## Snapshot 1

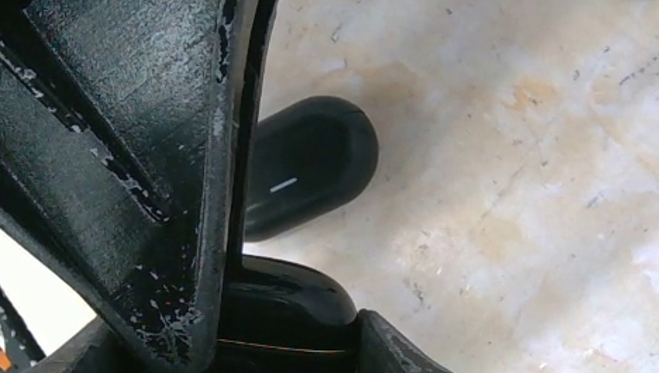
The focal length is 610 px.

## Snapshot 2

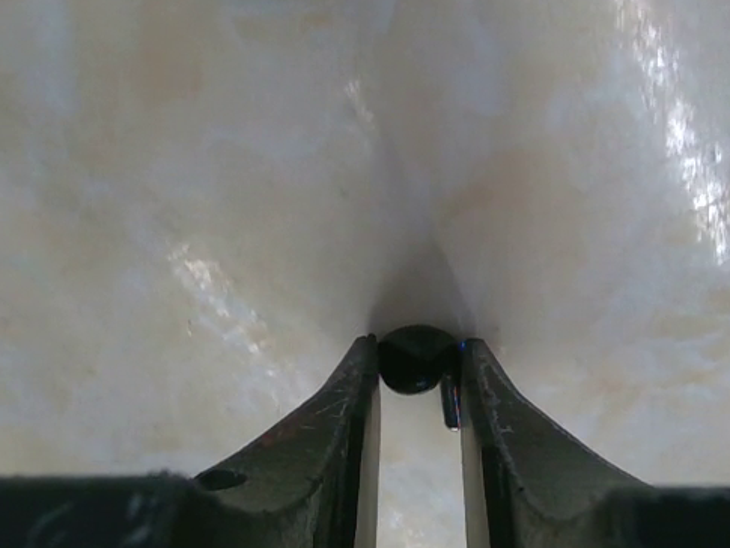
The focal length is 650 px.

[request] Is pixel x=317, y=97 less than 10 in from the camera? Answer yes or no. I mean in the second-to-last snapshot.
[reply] yes
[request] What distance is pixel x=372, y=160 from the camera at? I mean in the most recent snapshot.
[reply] Somewhere near 5.2 in.
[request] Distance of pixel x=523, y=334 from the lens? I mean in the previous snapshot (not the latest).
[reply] 8.1 in.
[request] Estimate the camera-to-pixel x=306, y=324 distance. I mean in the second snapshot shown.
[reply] 6.1 in, roughly.
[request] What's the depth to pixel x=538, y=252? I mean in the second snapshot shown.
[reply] Roughly 5.3 in from the viewpoint.
